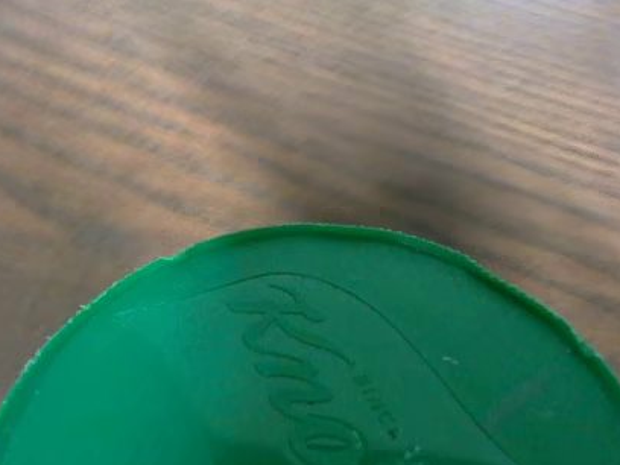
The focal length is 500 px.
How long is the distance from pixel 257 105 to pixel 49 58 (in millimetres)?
73

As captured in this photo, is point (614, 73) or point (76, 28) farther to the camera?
point (614, 73)

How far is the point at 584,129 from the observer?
0.184 meters

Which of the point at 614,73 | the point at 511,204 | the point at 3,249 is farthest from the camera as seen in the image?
the point at 614,73

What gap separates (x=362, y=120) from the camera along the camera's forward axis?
0.570 ft

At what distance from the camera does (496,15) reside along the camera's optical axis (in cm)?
20.5

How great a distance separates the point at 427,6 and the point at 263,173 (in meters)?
0.105

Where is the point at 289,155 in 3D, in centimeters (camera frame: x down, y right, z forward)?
(-2.5, -0.7, 16.4)

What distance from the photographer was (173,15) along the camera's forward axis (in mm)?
184

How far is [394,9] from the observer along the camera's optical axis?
19.9cm

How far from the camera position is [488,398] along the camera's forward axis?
73mm

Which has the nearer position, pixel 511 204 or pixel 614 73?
pixel 511 204

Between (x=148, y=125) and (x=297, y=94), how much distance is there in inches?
2.05

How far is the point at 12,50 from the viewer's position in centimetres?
16.9

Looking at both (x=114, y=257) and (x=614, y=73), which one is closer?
(x=114, y=257)

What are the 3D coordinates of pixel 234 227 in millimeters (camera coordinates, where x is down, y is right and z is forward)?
(-2, -23, 151)

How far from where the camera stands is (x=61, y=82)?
6.53 inches

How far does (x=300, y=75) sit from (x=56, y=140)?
0.278ft

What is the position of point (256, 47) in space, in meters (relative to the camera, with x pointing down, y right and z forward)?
(-0.068, -0.020, 0.182)

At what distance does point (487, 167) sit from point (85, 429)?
14.8 centimetres

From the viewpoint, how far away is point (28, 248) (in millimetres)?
141

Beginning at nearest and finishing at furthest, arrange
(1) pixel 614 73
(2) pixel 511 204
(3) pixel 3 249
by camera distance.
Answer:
(3) pixel 3 249 < (2) pixel 511 204 < (1) pixel 614 73

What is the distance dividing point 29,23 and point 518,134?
180mm
